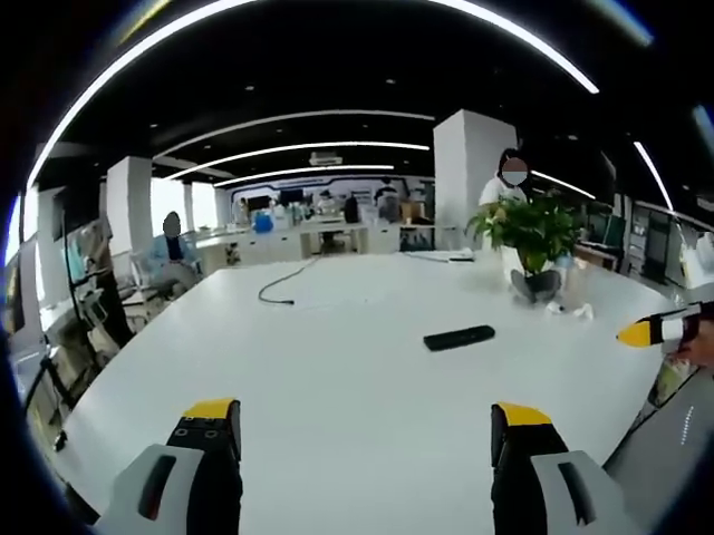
**How far off is pixel column 278, row 120 from whoever took this picture?**
Depth: 9.0 ft.

**what is distance of pixel column 546, row 222 to the camera**
About 1.7 ft.

**For the log: distance between pixel column 399, row 434 and pixel column 317, row 225?**
About 10.6 ft.

**Compute the depth of pixel column 317, row 225 in camera coordinates.**
Close to 10.5 ft.

